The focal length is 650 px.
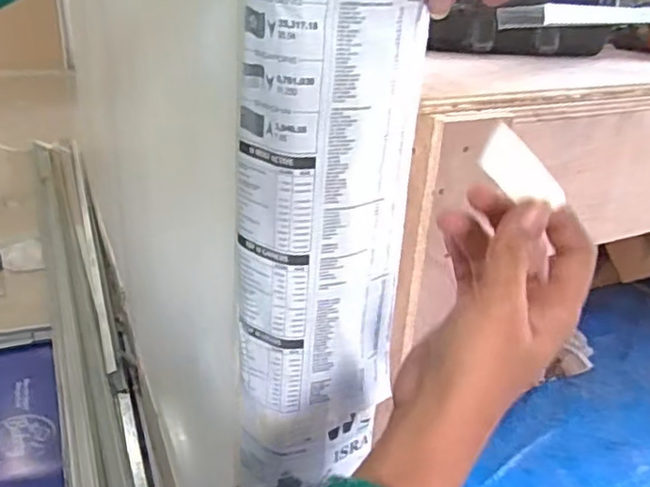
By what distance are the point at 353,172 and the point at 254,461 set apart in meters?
0.24

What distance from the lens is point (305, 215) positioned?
0.39 m

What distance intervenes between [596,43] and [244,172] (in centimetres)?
88.7

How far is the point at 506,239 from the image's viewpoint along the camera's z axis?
33.8 centimetres

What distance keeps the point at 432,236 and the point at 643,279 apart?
132.0 cm

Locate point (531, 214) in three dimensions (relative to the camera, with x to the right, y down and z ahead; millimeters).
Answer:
(107, -15, 339)

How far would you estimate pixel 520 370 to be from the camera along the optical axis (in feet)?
1.09

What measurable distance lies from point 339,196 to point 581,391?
1.24 meters

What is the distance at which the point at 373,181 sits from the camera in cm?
39.9

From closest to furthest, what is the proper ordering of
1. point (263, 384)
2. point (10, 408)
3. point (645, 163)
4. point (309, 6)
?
1. point (309, 6)
2. point (263, 384)
3. point (645, 163)
4. point (10, 408)

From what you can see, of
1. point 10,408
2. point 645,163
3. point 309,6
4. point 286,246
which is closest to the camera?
point 309,6

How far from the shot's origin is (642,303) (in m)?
1.75

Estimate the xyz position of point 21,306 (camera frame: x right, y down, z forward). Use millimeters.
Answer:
(-810, 170, 1699)

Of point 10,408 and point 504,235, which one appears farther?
point 10,408

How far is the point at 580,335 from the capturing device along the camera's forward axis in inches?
61.76

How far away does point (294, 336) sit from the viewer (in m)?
0.42

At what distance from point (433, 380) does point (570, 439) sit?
3.618ft

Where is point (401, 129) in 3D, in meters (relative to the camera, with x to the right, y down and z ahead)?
(0.046, -0.069, 0.396)

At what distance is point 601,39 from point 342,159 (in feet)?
2.87

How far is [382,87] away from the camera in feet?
1.23

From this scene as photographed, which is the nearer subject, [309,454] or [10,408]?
[309,454]

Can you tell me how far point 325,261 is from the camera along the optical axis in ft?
1.32

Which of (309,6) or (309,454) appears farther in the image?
(309,454)
